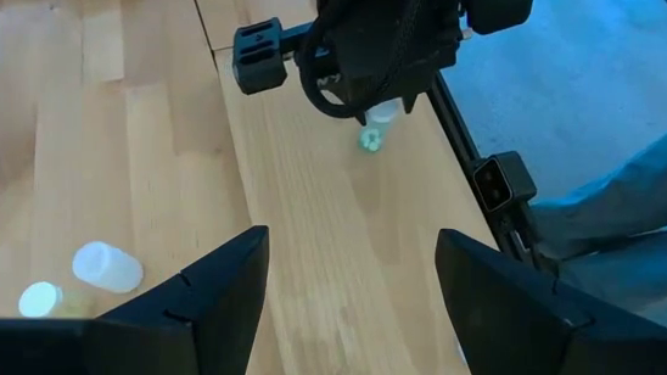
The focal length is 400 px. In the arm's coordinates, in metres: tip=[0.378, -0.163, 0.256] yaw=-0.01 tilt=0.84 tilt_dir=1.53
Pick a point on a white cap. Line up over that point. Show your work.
White cap: at (38, 303)
Where the gripper would land: (321, 338)
Error right in the picture: about -0.210 m
Error up in the picture: about 0.019 m
Picture right, in the arm's axes = (cos(yaw), sin(yaw)) = (cos(-0.01), sin(-0.01)) = (1.000, -0.010)
Picture up, in the arm's axes = (-sin(yaw), cos(yaw)) = (0.010, 1.000)
Move = error right * picture right + error up * picture up = -0.210 * (1.000, -0.010) + 0.019 * (0.010, 1.000) = (-0.210, 0.021) m
New position = tip + move = (0.378, -0.163) + (-0.210, 0.021) = (0.168, -0.142) m
Length of the move = sqrt((-0.210)^2 + 0.021^2) = 0.211 m
Lined up already (within 0.02 m)? 0.211 >= 0.02, so no
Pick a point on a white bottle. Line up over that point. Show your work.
White bottle: at (105, 267)
Where the gripper would land: (321, 338)
Error right in the picture: about -0.168 m
Error up in the picture: about 0.047 m
Picture right, in the arm's axes = (cos(yaw), sin(yaw)) = (cos(-0.01), sin(-0.01)) = (1.000, -0.010)
Picture up, in the arm's axes = (-sin(yaw), cos(yaw)) = (0.010, 1.000)
Move = error right * picture right + error up * picture up = -0.168 * (1.000, -0.010) + 0.047 * (0.010, 1.000) = (-0.168, 0.049) m
New position = tip + move = (0.378, -0.163) + (-0.168, 0.049) = (0.210, -0.114) m
Length of the move = sqrt((-0.168)^2 + 0.049^2) = 0.175 m
Lined up already (within 0.02 m)? 0.175 >= 0.02, so no
